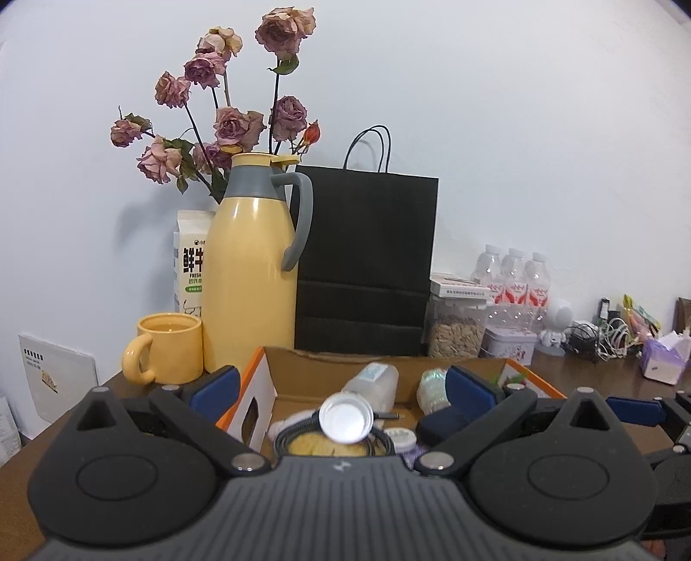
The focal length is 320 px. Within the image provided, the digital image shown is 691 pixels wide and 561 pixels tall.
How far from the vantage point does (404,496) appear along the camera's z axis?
4.9 centimetres

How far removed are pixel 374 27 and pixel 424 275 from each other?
1.922 ft

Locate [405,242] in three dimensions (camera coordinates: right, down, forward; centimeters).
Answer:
(10.6, -7.8, 53.7)

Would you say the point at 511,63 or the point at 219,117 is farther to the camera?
the point at 511,63

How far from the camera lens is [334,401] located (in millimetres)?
242

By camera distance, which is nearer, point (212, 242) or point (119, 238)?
point (212, 242)

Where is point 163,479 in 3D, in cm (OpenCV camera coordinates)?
(-3.5, 3.7, 4.7)

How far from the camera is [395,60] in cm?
58.1

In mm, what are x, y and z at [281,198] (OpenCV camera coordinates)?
(-84, -123, 423)

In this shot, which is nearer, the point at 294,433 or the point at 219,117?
the point at 294,433

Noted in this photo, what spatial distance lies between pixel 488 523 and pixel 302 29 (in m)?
0.467

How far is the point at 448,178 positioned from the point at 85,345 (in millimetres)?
1019

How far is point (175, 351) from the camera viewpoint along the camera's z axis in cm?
37.2

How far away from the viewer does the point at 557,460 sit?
0.167 feet

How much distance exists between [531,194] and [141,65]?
102.8 cm

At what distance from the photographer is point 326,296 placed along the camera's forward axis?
21.72 inches

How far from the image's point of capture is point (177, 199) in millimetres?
627

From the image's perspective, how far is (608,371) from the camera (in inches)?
20.08

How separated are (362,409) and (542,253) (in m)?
0.644

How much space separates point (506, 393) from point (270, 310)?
0.351 meters

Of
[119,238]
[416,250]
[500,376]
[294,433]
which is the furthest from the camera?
[119,238]

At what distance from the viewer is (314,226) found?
541 millimetres

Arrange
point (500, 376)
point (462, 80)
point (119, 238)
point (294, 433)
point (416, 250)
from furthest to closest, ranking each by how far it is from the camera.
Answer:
point (119, 238) → point (462, 80) → point (416, 250) → point (500, 376) → point (294, 433)
